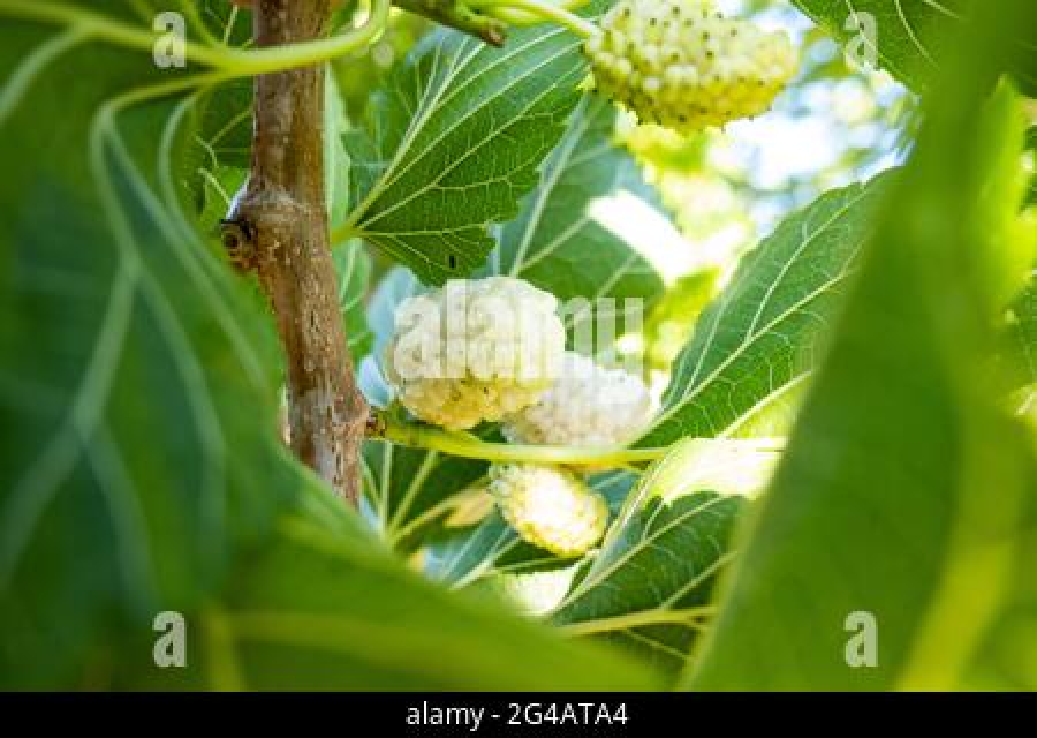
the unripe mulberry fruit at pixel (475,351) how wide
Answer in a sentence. It's about 1.5 cm across.
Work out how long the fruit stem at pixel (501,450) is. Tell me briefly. 2.5 cm or so.
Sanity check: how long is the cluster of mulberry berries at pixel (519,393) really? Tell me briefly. 2.5 cm, roughly.
